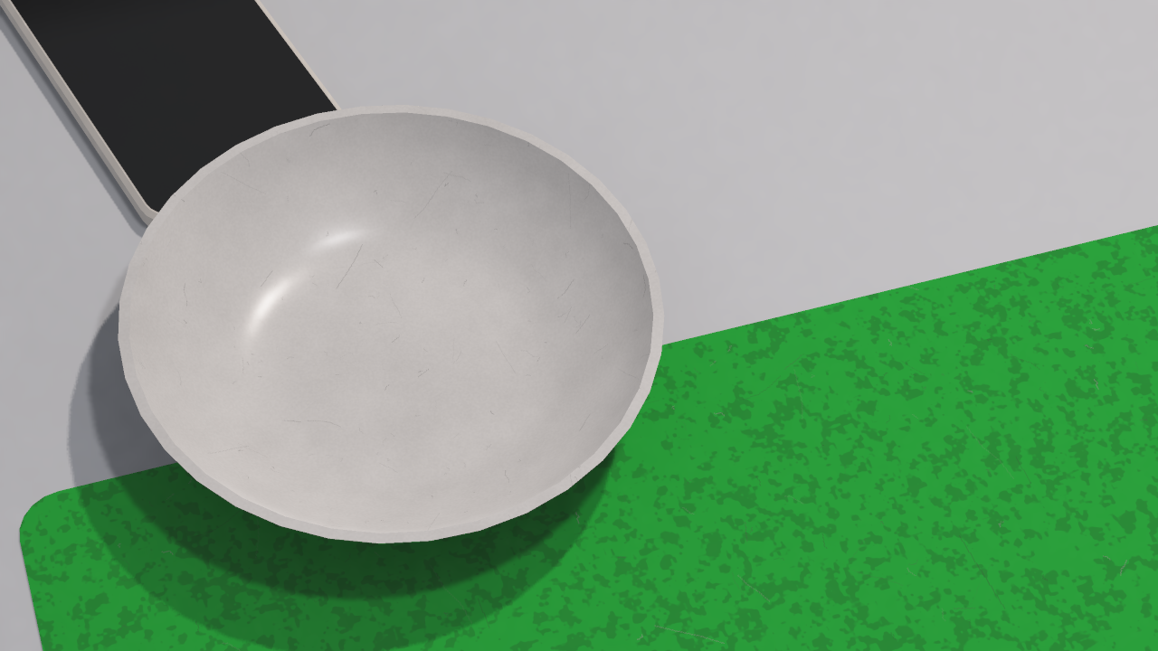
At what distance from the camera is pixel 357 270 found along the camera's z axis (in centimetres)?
64.9

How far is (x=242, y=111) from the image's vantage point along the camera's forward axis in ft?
2.223

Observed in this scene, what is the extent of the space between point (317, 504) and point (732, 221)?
0.531 ft

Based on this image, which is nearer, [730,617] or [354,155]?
[730,617]

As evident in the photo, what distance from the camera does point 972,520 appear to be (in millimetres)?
613

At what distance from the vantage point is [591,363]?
622 mm

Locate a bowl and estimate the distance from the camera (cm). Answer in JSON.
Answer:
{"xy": [391, 324], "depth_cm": 63.8}

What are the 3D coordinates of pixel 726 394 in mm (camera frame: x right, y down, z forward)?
(42, 20, 634)

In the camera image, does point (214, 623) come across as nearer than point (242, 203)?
Yes

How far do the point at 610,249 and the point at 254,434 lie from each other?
11.3cm

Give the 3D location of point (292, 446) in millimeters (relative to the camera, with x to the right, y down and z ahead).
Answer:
(-79, 33, 612)

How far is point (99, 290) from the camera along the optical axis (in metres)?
0.646

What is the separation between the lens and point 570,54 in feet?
2.327

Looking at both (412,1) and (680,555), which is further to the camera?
(412,1)

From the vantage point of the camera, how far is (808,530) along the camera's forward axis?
60.9 cm

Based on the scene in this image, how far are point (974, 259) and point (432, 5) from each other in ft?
0.633

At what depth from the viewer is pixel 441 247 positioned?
0.653 meters

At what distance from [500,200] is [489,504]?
104 millimetres
